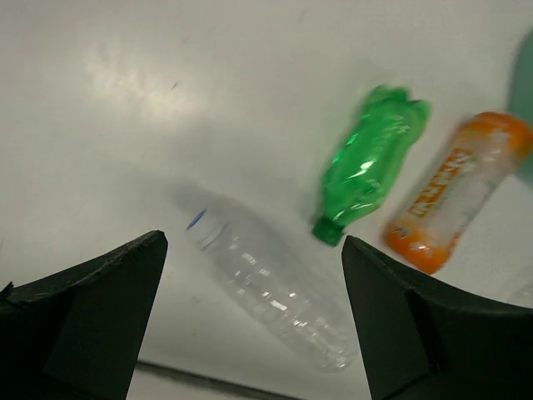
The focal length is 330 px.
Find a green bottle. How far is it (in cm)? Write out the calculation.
Position in the image: (361, 174)
Endpoints: (323, 241), (407, 91)
Size in pixels = sqrt((407 - 323)**2 + (241 - 91)**2) = 172 px
Physical size ~ 15.8 cm
Depth = focal length * physical size / size in pixels = 330 * 15.8 / 172 = 30.3 cm
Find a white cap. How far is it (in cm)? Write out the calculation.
Position in the image: (206, 225)
Endpoints: (193, 239), (216, 216)
Size in pixels = sqrt((216 - 193)**2 + (239 - 216)**2) = 33 px
Physical size ~ 3.3 cm
Depth = focal length * physical size / size in pixels = 330 * 3.3 / 33 = 33.0 cm
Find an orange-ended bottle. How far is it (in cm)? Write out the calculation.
Position in the image: (491, 145)
Endpoints: (405, 257), (512, 117)
Size in pixels = sqrt((512 - 405)**2 + (257 - 117)**2) = 176 px
Physical size ~ 16.8 cm
Depth = focal length * physical size / size in pixels = 330 * 16.8 / 176 = 31.5 cm
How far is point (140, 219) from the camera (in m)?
0.31
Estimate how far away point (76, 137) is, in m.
0.28
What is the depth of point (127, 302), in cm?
11.1
